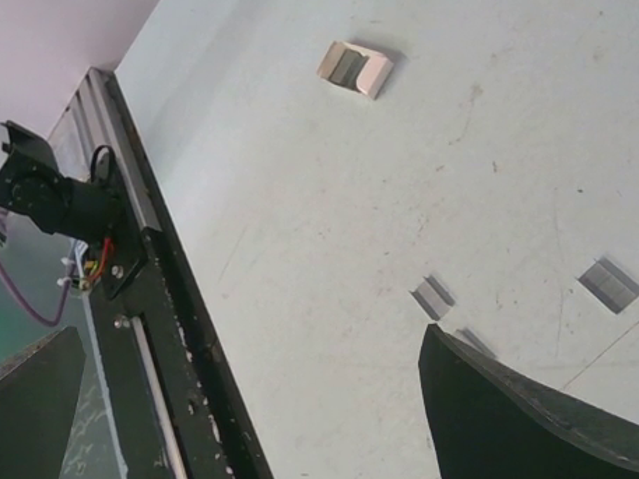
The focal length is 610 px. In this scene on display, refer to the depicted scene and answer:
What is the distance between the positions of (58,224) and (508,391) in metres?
0.584

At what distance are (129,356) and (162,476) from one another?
13.2 centimetres

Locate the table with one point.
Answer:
(250, 338)

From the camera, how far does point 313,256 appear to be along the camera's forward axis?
1.459 feet

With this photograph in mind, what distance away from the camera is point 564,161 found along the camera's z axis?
34.1 cm

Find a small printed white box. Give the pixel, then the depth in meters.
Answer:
(354, 67), 0.462 meters

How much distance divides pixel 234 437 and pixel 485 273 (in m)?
0.226

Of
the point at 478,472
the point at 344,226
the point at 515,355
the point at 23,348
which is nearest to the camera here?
the point at 478,472

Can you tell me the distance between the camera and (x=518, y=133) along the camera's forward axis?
366 millimetres

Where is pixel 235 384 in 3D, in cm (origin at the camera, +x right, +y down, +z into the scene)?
(-6.7, 11.5, 46.5)

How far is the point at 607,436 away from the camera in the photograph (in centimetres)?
8.6

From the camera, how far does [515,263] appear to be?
342 mm

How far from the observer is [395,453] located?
353mm

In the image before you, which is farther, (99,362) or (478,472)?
(99,362)

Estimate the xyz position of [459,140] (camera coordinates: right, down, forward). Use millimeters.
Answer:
(86, -61, 392)

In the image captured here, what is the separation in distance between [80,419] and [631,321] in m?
0.513

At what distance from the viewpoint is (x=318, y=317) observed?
0.425 metres

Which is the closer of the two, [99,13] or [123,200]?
[123,200]

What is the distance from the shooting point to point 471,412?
0.116 meters
